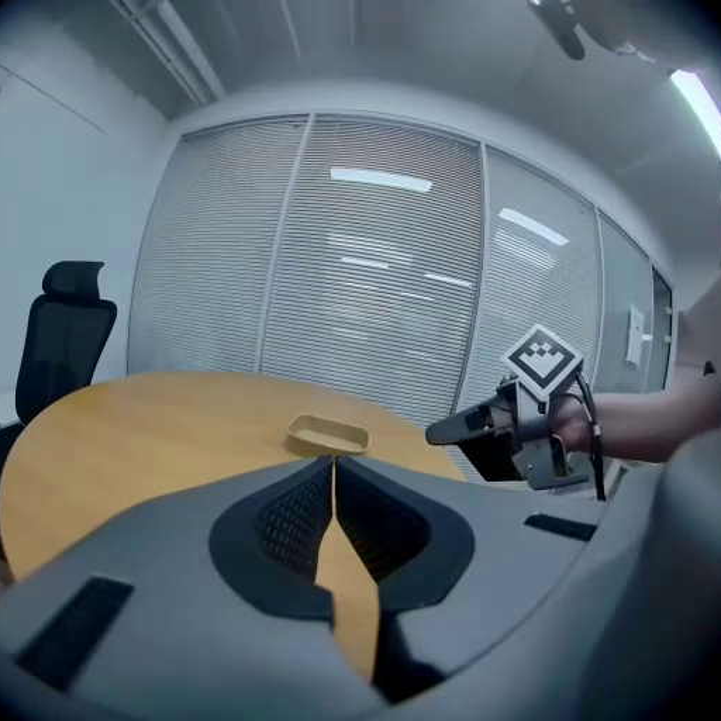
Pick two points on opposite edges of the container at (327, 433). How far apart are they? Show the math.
Actual span ≈ 20.7 cm
Opposite edges: (290, 425), (368, 446)
Span in the image = √((368 - 290)² + (446 - 425)²) = 81 px
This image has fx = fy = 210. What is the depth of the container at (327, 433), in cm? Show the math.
Depth = focal length × actual span / span in the image = 210 × 20.7 / 81 = 53.7 cm
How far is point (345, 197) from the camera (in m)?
1.090
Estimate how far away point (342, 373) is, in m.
1.186
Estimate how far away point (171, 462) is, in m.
0.305
